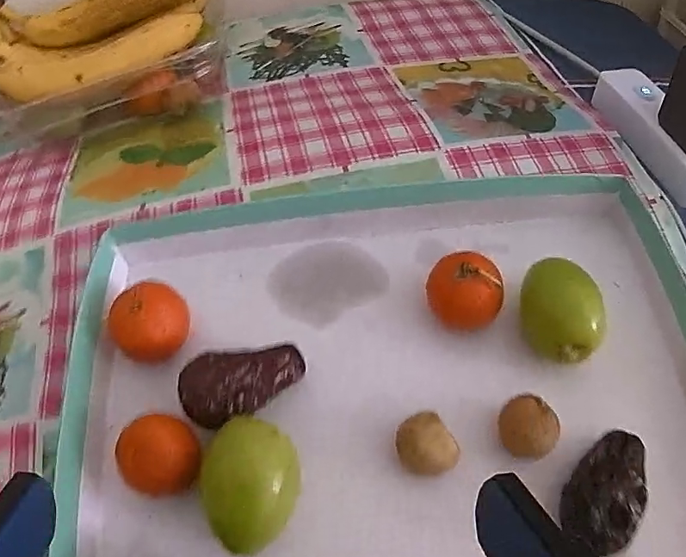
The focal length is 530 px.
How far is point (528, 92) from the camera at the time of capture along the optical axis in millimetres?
367

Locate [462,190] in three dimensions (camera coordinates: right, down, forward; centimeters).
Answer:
(6.3, -4.6, 27.0)

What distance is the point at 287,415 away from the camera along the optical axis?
0.225 metres

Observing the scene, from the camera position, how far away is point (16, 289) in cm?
27.8

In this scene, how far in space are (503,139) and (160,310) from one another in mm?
232

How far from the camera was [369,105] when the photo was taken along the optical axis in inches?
13.95

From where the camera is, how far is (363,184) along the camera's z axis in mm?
302

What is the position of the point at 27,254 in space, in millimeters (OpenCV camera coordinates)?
(-198, -19, 291)

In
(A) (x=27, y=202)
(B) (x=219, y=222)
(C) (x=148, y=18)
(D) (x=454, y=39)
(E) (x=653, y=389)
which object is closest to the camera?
(E) (x=653, y=389)

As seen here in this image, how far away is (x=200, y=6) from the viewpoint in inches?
13.96

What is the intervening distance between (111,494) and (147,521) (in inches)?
0.87

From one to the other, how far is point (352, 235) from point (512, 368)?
0.109 m

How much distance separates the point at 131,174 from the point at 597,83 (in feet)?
1.124

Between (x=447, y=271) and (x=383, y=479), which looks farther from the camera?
(x=447, y=271)

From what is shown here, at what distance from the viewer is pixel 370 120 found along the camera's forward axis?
0.337m

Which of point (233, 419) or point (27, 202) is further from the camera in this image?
point (27, 202)

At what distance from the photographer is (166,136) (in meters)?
0.351

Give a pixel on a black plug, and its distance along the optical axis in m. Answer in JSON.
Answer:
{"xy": [668, 126], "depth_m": 0.298}
